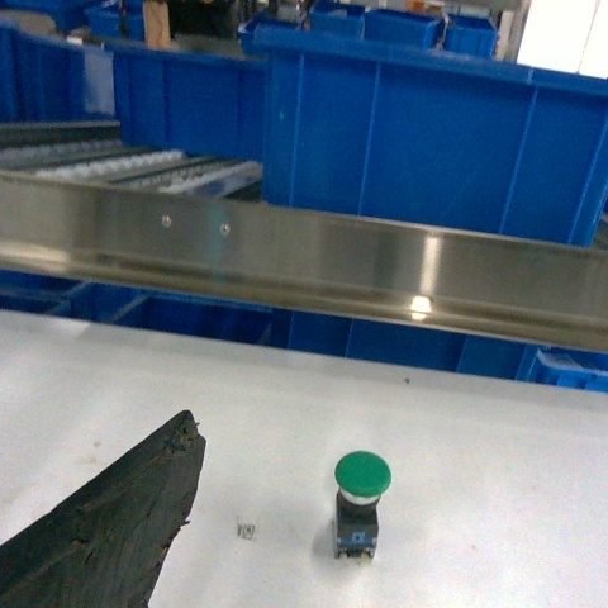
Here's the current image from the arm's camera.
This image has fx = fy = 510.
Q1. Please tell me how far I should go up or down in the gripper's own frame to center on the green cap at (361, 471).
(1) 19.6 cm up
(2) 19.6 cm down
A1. 2

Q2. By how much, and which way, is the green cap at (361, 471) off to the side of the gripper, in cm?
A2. 1.3 cm to the left.

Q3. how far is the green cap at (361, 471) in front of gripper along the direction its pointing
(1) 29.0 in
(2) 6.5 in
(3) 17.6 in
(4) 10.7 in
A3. 2

